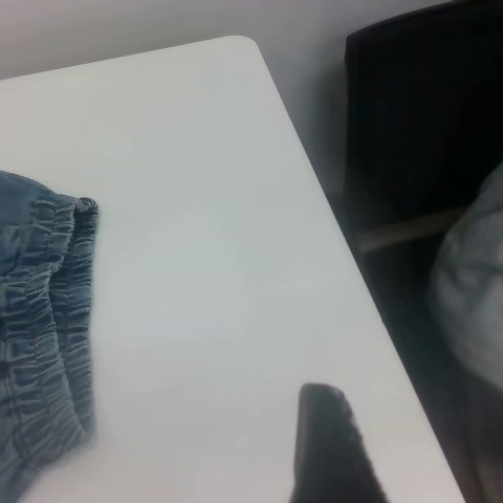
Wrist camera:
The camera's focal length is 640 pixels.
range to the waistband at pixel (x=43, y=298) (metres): 0.485
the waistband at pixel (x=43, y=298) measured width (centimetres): 6.2
